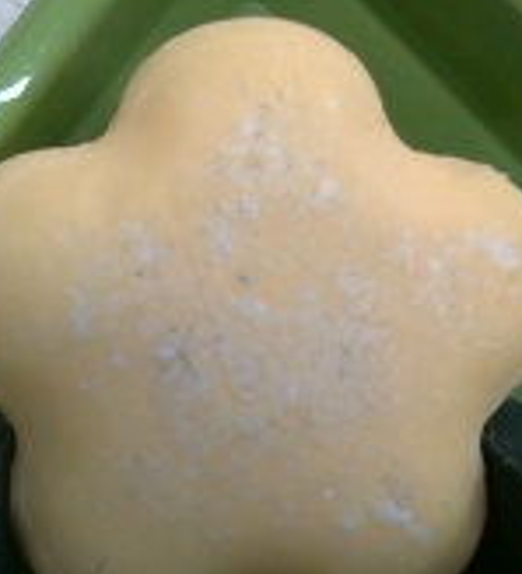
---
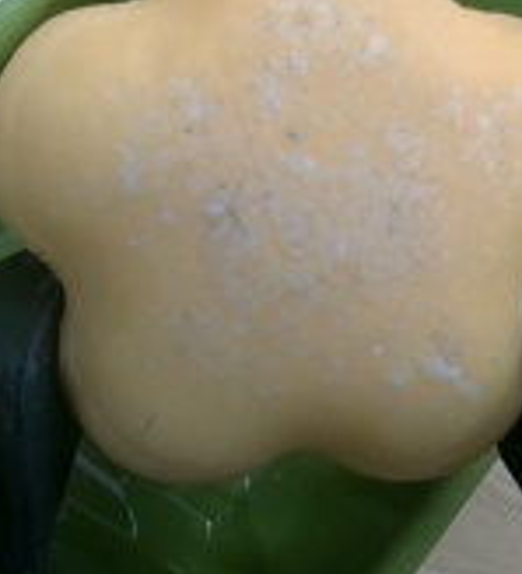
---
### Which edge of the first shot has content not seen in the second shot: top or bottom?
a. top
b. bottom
a

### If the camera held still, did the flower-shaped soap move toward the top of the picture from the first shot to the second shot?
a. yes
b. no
a

